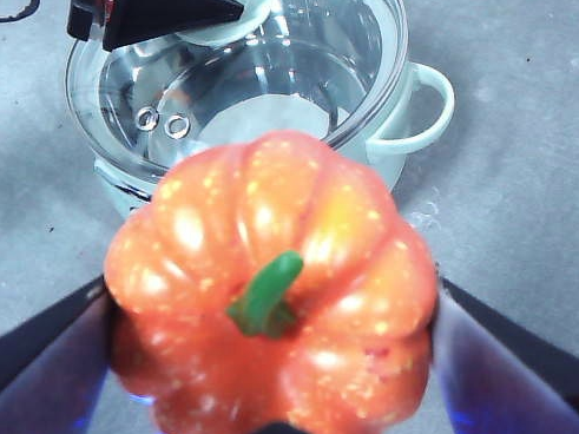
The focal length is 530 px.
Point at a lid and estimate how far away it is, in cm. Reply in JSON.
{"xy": [315, 72], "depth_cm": 48.8}
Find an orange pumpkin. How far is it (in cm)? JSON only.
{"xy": [330, 361], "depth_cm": 8.8}
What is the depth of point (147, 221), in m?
0.106
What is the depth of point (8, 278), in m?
0.463
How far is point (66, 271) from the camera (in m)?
0.457
